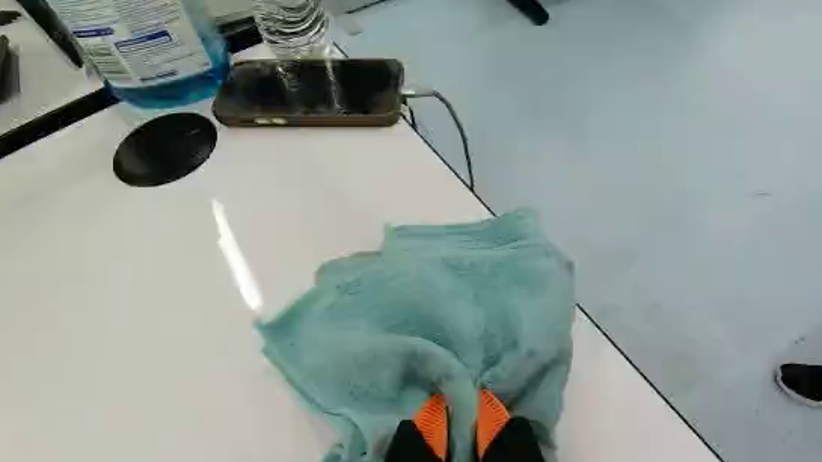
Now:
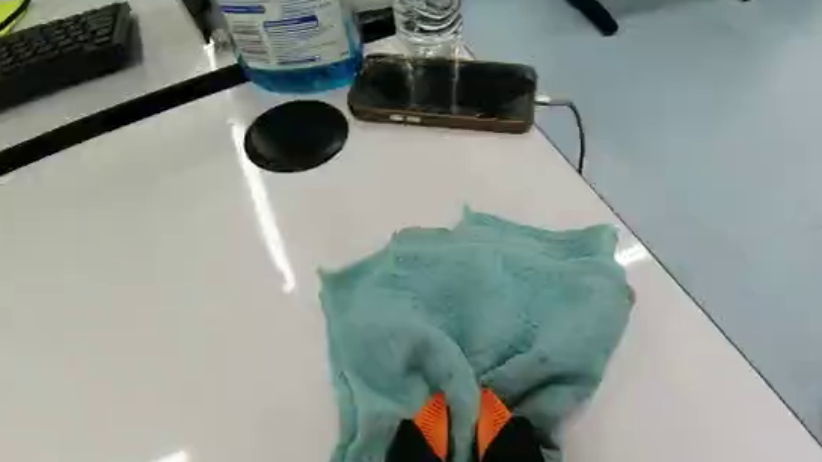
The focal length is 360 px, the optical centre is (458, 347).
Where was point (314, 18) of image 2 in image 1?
[165, 34]
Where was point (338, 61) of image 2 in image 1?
[200, 72]
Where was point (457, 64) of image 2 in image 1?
[329, 63]
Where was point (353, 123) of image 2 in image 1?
[221, 130]
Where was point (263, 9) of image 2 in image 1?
[111, 31]
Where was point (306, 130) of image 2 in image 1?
[174, 142]
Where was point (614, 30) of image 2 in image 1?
[546, 19]
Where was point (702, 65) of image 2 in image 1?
[633, 47]
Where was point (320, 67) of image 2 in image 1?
[182, 79]
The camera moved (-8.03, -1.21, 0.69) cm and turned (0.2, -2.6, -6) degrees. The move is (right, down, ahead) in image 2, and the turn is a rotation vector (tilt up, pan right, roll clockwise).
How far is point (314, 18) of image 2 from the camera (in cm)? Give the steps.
Same point in image 1: (165, 34)
Lens distortion: too large to triangulate
Depth by eye ≈ 28.2 cm
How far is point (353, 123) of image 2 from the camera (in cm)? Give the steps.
Same point in image 1: (221, 130)
Lens distortion: small
Corrected for the turn = (221, 130) rotated by (-0.2, 2.6, 6) degrees = (267, 115)
Parallax in x = 267 - 353 = -86 px
Pixels from centre = 267 - 458 = -191 px
Depth = (focal length · move right - pixels from centre · move ahead) / parallax = (360 · (-8.03) - (-191) · 0.69) / (-86) = (-2890.8 - (-131.79)) / (-86) = -2759.01 / (-86) = 32.1 cm
